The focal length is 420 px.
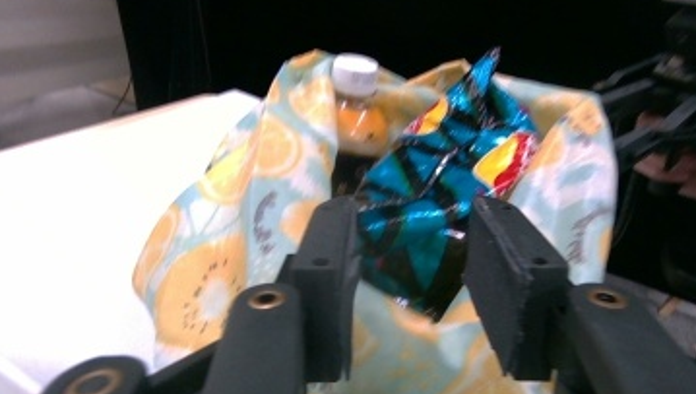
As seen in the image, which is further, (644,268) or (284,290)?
(644,268)

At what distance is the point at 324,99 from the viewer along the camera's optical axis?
0.244 meters

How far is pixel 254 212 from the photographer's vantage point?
175mm

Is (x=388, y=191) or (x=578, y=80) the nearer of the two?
(x=388, y=191)

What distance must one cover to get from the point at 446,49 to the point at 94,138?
0.878 metres

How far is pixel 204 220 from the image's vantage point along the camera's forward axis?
0.185 metres

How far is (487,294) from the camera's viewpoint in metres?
0.089

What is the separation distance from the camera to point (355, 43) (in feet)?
3.901

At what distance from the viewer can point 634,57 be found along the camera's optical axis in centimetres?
92.3

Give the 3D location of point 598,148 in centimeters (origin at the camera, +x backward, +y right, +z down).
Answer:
(-19.7, 12.1, -2.4)

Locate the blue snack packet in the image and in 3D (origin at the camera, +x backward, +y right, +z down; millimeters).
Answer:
(437,183), at (-202, 43, -7)

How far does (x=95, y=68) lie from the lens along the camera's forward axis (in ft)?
5.371

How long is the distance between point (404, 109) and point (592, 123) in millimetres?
120

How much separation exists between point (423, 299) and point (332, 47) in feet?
3.720

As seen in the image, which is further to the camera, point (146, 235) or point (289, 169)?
point (146, 235)

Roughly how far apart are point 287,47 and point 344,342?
132.3 cm

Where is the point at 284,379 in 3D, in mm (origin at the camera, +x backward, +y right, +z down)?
(-53, -8, 23)

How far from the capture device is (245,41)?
1366 mm
